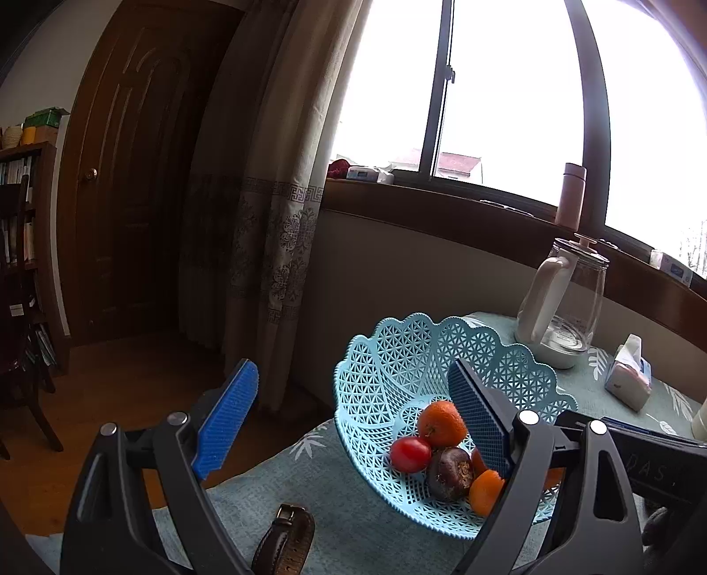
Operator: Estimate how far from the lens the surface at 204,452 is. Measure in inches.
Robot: About 2.4 inches.
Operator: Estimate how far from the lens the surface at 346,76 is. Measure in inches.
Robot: About 27.6 inches.
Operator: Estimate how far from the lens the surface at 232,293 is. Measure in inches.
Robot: About 38.5 inches.
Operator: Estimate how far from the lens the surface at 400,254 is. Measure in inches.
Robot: About 29.6 inches.
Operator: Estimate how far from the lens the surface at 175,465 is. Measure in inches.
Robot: About 1.9 inches.
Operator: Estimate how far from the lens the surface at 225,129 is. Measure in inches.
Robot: About 39.7 inches.
